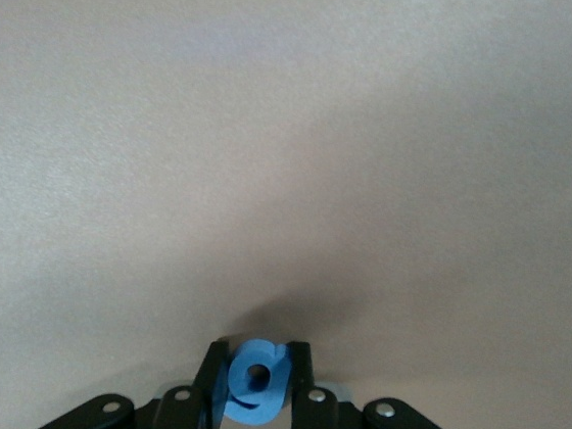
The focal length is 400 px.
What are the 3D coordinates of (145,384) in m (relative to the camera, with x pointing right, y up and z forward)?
(-0.058, -0.070, 0.159)

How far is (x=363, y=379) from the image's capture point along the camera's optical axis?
6.09 inches

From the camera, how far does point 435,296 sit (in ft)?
0.483

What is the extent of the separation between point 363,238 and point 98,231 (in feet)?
0.325

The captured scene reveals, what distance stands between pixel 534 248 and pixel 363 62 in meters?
0.091

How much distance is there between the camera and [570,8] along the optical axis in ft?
0.422

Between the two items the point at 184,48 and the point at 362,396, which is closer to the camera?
the point at 184,48

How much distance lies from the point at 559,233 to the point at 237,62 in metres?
0.129

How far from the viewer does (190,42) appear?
135 millimetres

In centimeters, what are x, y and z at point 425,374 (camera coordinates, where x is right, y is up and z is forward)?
(5.5, -6.3, 15.3)

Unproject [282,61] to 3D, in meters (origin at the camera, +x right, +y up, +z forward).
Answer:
(-0.001, 0.051, 0.135)

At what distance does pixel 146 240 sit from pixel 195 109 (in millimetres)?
52

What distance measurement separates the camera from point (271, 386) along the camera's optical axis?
0.143 metres

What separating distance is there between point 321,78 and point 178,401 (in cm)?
11.2

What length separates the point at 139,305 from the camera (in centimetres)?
15.3

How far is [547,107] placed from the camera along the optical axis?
134 mm

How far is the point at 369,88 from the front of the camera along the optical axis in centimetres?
13.5

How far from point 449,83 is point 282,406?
0.421ft

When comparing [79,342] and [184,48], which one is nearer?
[184,48]

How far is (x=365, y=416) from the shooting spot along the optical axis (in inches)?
4.24
